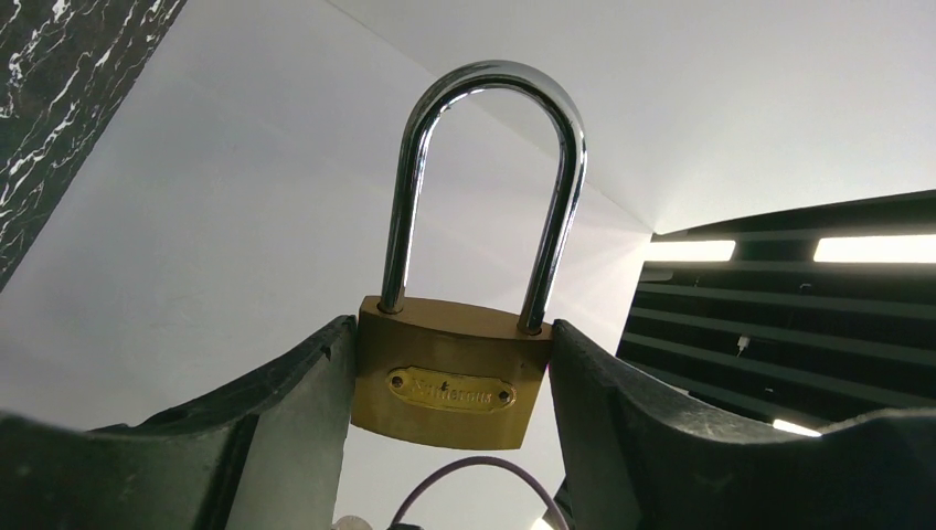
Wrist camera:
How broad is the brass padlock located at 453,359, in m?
Best guess: 0.047 m.
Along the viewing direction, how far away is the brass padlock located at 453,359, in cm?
I'd say 13.3 cm.
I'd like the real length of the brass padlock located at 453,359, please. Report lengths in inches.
I'd say 4.3 in.
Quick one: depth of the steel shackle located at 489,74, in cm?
Around 11.2 cm.
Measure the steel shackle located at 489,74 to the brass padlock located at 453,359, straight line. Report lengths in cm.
Looks like 7.4 cm.
